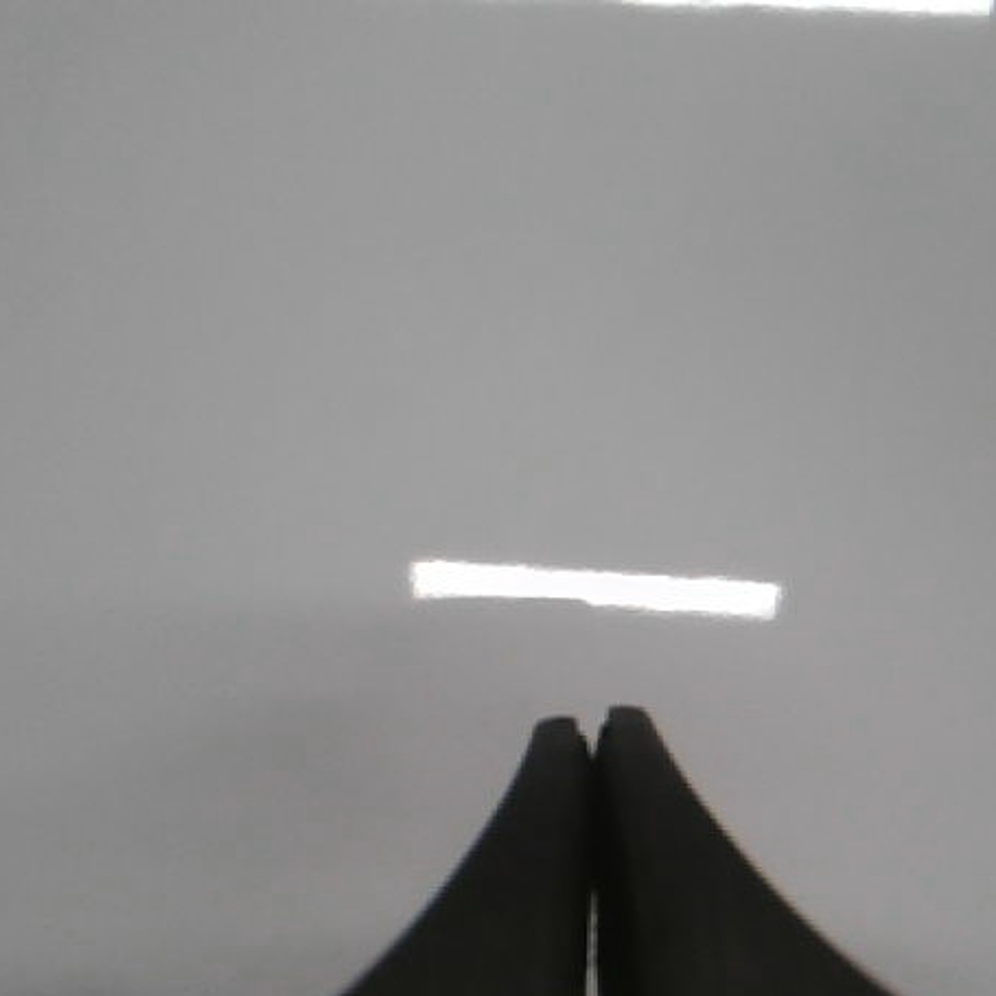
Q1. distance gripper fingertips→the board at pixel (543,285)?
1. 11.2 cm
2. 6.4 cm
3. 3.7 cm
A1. 1

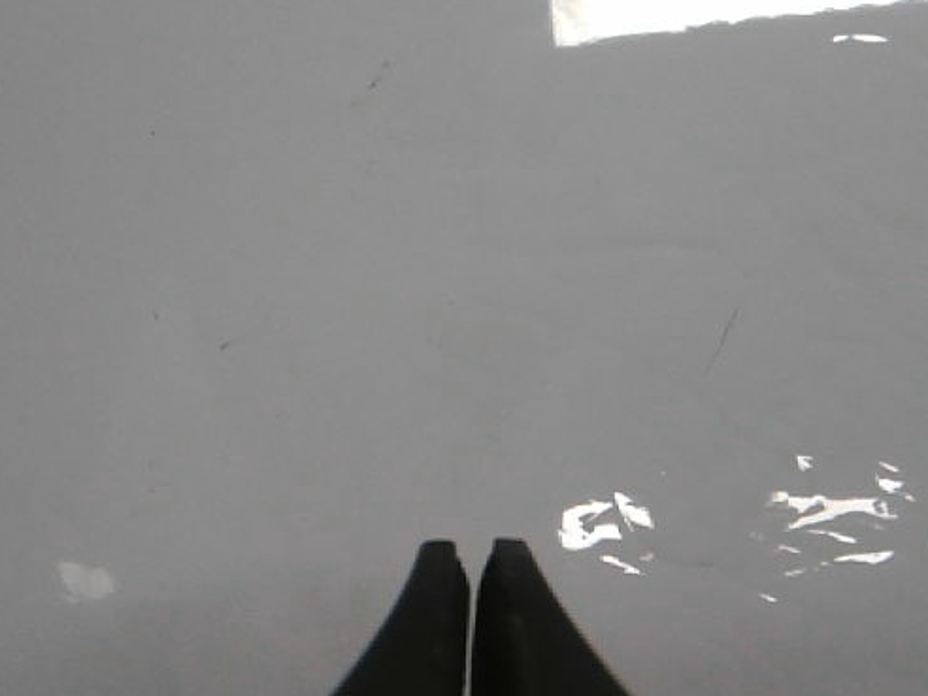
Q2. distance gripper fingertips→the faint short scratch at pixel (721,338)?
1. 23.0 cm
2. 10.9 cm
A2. 2

